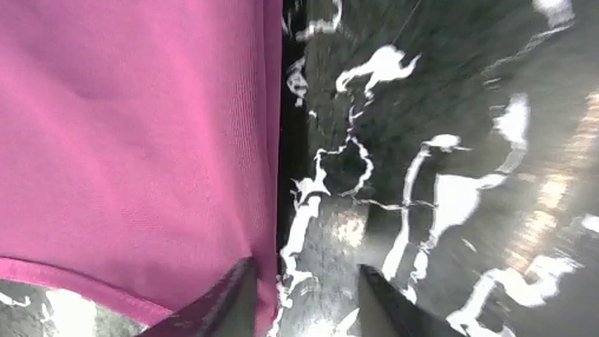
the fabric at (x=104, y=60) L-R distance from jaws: 0.064 m to the left
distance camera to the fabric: 0.147 m
